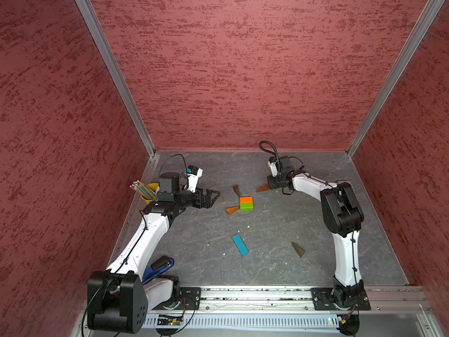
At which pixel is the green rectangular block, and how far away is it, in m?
(243, 206), 0.968 m
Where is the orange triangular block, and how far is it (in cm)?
(230, 211), 96.0 cm
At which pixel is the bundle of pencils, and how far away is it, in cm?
(145, 190), 89.1 cm
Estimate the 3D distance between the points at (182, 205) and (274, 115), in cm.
65.4
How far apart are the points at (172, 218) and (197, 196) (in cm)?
13.0
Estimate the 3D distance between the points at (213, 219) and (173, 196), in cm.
35.9
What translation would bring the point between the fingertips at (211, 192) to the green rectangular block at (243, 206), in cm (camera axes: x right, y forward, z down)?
13.1, 14.3, 7.9
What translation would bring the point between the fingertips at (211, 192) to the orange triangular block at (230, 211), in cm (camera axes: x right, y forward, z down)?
6.9, 13.5, 9.8
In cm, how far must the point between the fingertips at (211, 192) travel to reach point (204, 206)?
9.6
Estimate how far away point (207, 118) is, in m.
1.081
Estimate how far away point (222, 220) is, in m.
0.954
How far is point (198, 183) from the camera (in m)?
0.740
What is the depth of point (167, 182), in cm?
63.0
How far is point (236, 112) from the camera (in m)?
1.050
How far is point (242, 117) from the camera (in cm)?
107.7
